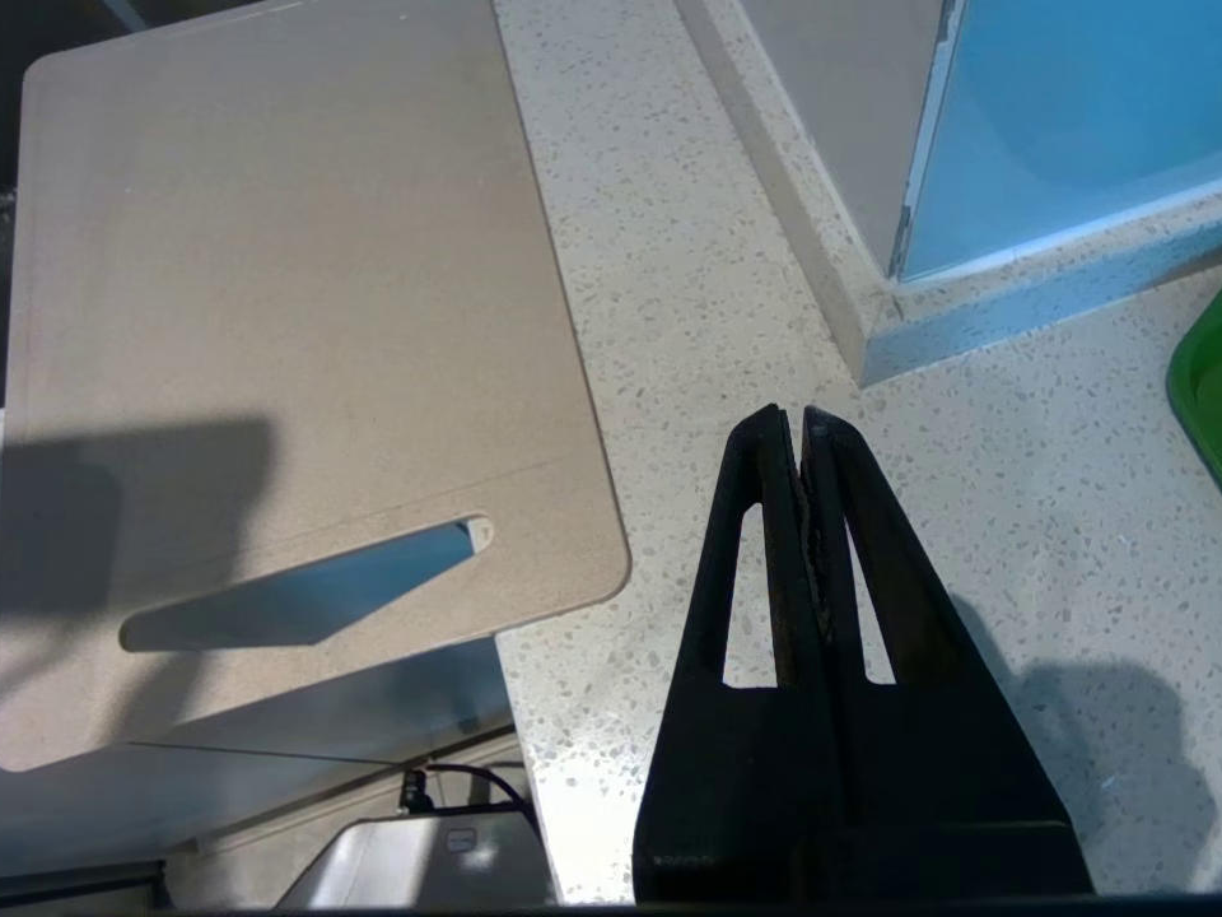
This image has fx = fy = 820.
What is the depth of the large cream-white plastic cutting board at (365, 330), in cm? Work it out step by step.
Physical span ~ 25.1 cm
Opposite edges: (8, 420), (559, 282)
Span in pixels = sqrt((559 - 8)**2 + (420 - 282)**2) = 568 px
Depth = focal length * physical span / span in pixels = 820 * 25.1 / 568 = 36.2 cm
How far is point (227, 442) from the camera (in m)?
0.35
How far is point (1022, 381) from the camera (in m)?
0.33
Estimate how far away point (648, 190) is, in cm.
39.2
